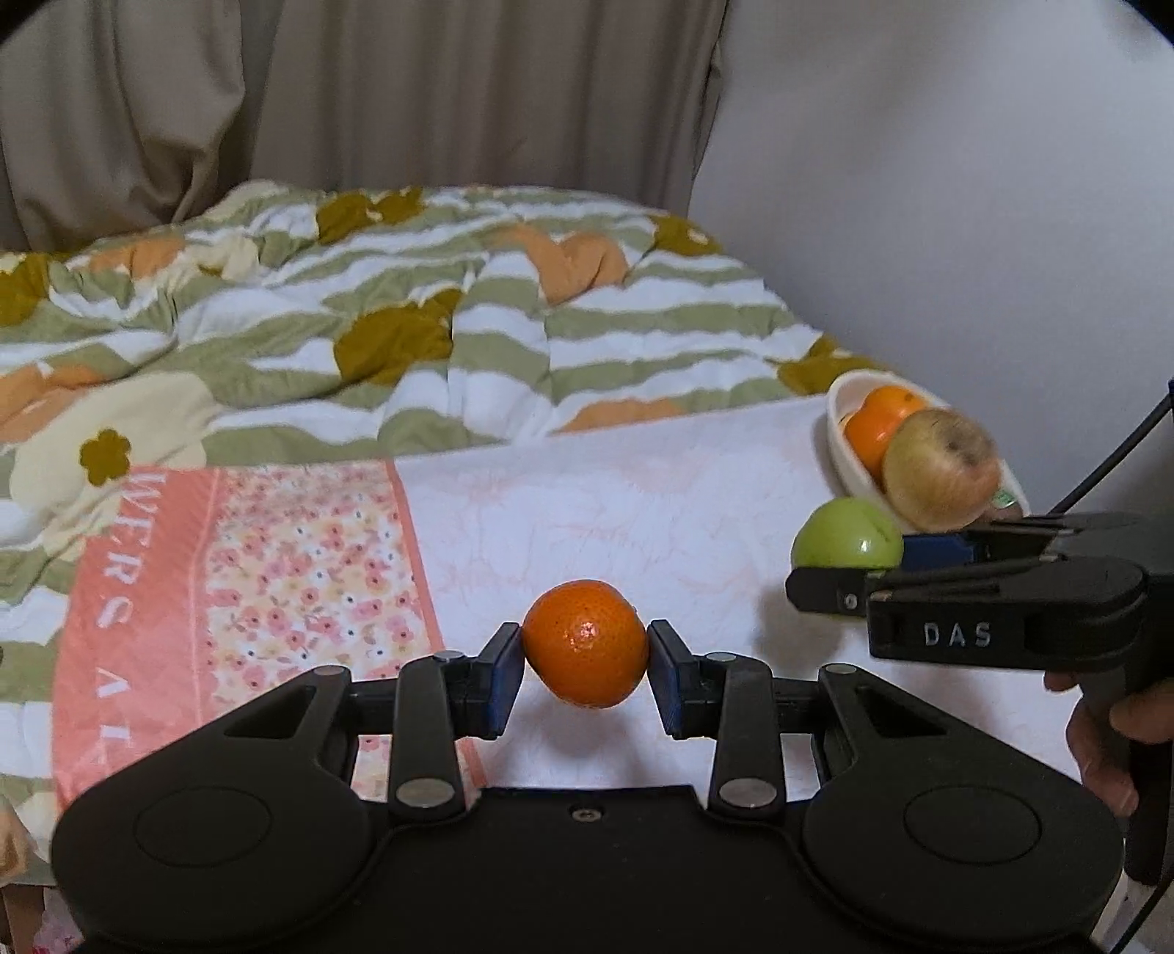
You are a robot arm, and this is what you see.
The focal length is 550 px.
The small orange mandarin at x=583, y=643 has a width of 3.1 cm.
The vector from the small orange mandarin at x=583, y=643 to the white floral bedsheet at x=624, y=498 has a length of 17.2 cm.
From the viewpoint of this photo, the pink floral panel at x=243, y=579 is 22.1 cm away.
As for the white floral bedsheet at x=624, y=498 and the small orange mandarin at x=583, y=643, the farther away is the white floral bedsheet.
